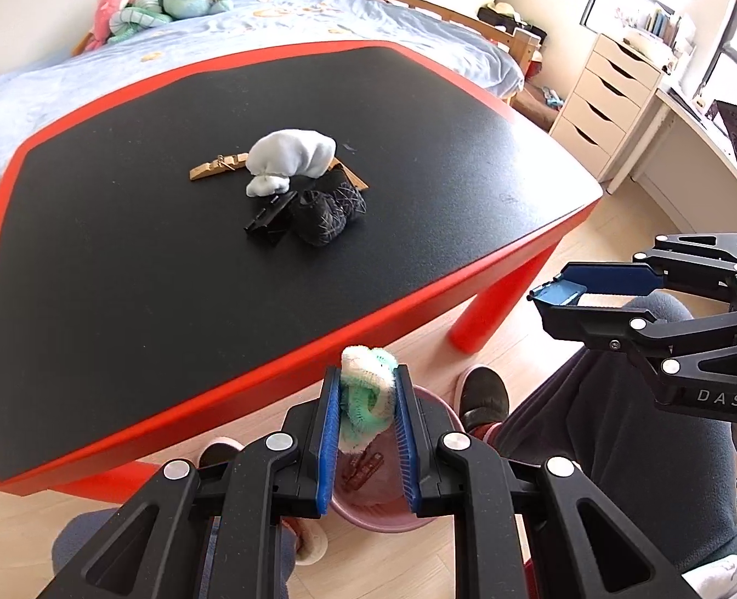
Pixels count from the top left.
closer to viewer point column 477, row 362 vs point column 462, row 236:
point column 462, row 236
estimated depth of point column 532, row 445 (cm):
36
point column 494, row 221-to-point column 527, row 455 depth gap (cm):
10
